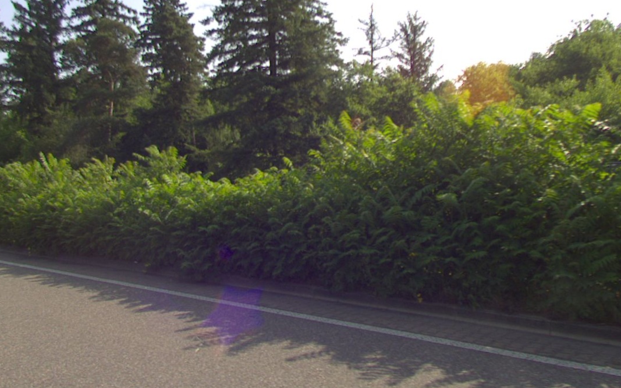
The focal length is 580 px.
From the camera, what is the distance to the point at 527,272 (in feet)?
21.1

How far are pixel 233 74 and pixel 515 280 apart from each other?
1566 inches

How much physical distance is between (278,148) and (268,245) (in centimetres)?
3606

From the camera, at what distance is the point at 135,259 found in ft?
34.2

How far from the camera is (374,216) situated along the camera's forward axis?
7.61m

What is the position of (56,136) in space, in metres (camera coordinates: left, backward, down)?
(26.93, -60.30, -5.85)

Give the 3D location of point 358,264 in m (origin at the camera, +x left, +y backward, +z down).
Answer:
(-0.59, -7.25, 0.84)

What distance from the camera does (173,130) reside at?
5476cm

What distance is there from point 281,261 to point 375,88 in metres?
36.1

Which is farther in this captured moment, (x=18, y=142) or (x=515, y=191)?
(x=18, y=142)

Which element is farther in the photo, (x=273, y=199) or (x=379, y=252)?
(x=273, y=199)

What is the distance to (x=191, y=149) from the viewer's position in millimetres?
55112

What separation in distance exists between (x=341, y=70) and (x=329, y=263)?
129ft

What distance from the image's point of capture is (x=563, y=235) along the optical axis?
19.1 feet

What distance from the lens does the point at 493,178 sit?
22.8 ft

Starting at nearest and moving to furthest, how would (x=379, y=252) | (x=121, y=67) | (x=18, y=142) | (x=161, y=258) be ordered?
(x=379, y=252), (x=161, y=258), (x=121, y=67), (x=18, y=142)

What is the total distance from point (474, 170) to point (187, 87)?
51288 mm

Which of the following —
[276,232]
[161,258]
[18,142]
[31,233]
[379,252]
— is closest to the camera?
[379,252]

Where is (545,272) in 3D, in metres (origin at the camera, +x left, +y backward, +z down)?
(-2.50, -6.34, 0.81)

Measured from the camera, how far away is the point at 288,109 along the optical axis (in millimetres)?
44392

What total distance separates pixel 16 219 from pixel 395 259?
1042 cm

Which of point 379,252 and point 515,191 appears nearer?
point 515,191

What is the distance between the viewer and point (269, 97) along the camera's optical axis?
4145 cm
